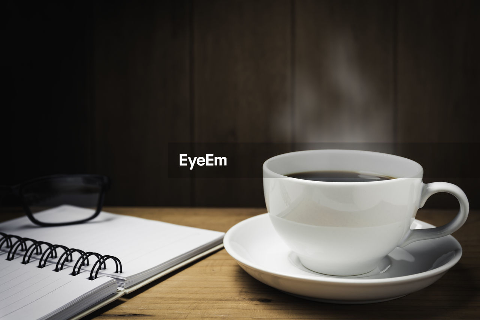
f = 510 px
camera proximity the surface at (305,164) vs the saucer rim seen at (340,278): the saucer rim seen at (340,278)
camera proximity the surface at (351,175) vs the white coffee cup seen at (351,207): the white coffee cup seen at (351,207)
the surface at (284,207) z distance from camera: 31cm
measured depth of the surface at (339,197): 29cm
